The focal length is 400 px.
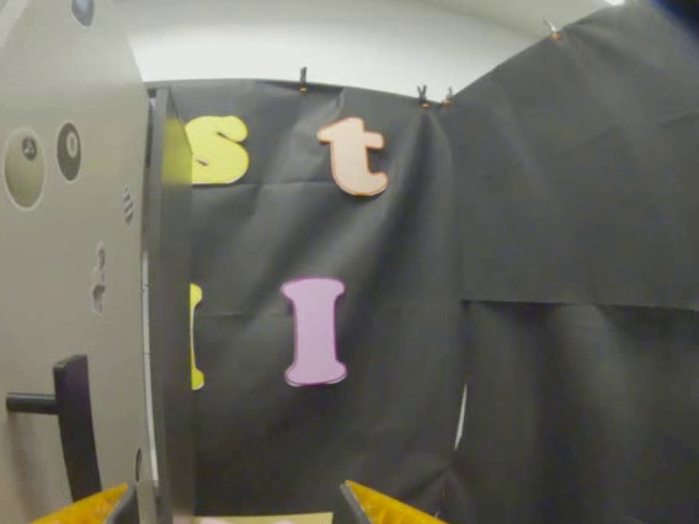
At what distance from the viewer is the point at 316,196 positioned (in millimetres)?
1052

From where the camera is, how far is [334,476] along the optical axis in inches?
37.09

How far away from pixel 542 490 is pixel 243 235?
1.057 metres

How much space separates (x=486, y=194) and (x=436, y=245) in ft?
0.729

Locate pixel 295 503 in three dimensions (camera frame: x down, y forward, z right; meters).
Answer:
(0.765, 0.908, -0.107)

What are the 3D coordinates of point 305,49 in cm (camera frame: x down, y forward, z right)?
(-82.1, 113.6, -7.2)

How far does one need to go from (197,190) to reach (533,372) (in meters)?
0.994

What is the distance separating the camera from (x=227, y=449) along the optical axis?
89.2cm

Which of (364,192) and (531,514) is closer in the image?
(531,514)

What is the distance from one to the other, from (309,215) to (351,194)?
135 millimetres

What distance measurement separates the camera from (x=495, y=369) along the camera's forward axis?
0.956m

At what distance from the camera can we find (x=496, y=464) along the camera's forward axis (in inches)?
34.29

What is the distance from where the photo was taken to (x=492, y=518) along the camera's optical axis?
809 mm

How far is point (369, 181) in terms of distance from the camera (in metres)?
1.084

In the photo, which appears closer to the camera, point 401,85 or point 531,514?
point 531,514

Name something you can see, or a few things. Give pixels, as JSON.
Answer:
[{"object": "dark handle", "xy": [68, 420]}]

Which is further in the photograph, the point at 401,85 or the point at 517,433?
the point at 401,85

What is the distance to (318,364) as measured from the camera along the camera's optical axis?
97.8 centimetres
